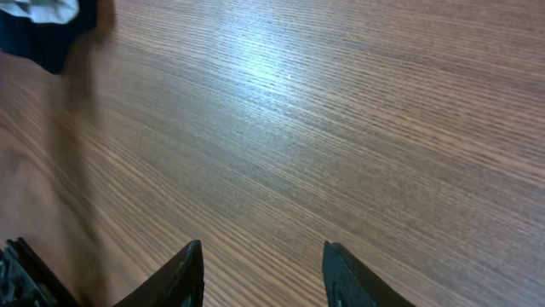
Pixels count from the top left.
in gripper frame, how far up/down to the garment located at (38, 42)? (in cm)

up 5.3

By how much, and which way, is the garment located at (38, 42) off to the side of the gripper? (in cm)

left 31.0

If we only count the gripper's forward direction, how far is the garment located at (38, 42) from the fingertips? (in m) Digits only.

0.318

